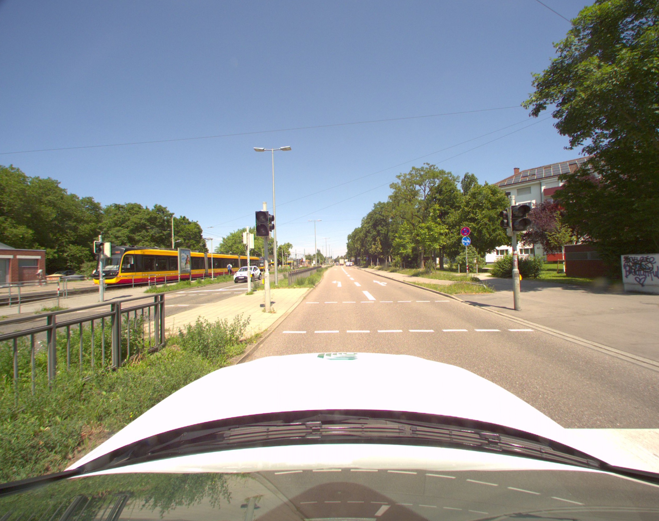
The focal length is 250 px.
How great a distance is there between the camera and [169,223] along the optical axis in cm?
5438

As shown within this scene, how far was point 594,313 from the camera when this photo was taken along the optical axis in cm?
627

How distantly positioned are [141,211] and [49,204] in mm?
22517

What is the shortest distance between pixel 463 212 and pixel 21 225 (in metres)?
73.6

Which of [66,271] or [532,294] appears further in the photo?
[66,271]

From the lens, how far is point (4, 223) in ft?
134

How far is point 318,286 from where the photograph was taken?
1597 cm

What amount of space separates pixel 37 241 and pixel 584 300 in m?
85.3

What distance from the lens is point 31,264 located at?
75.6 feet

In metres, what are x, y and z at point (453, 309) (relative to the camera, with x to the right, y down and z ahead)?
(3.70, 1.54, 7.64)

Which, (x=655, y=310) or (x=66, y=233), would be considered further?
(x=66, y=233)

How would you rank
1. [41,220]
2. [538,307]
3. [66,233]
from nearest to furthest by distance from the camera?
[538,307], [41,220], [66,233]

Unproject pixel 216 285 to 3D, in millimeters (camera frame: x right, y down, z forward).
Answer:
(-10029, 2259, 21070)

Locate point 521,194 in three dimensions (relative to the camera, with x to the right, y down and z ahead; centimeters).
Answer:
(3325, -1126, 4372)

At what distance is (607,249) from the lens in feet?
36.3

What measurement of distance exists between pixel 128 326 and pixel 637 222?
1697cm

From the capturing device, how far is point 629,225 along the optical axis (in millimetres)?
10293

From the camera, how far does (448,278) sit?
56.8 feet

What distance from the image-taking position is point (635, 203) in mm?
9606

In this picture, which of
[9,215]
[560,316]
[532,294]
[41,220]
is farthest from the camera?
[41,220]

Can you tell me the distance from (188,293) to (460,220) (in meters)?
31.4

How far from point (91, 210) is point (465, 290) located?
89111mm

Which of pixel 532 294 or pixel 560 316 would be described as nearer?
pixel 560 316
